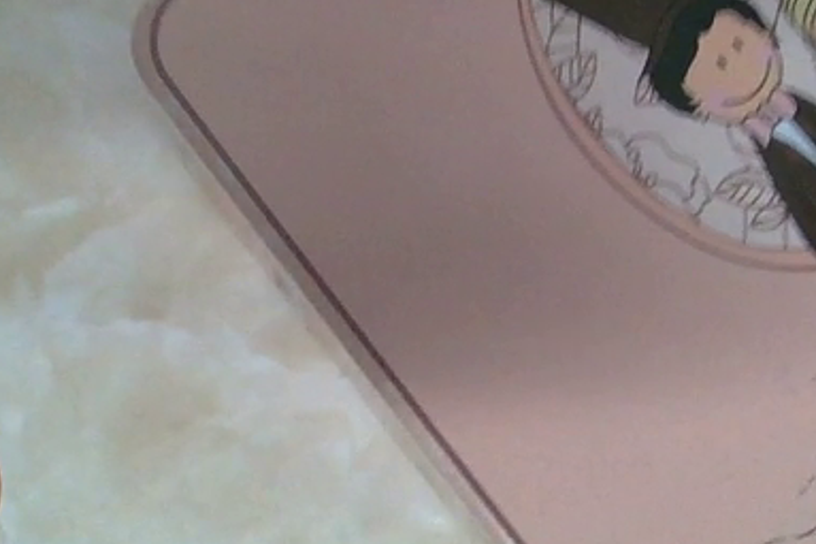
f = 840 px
Q1. How far to go forward till I'm level with the pink tin at column 378, row 231? A rough figure will do.
A1. around 7 cm

